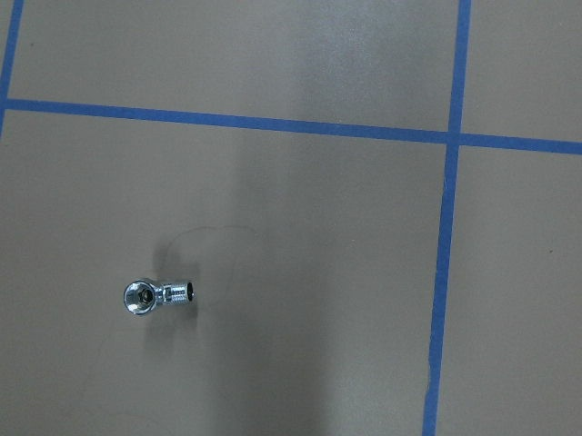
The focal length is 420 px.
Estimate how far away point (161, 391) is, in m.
0.351
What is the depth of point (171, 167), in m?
0.367
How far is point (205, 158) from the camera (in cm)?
36.5
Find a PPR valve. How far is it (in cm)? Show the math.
Pixel: (144, 294)
Opposite edges: (123, 301), (192, 284)
Size in the image = sqrt((192 - 123)^2 + (301 - 284)^2) = 71 px
Actual size: about 5.1 cm
Distance = focal length * actual size / size in the image = 420 * 5.1 / 71 = 30.2 cm
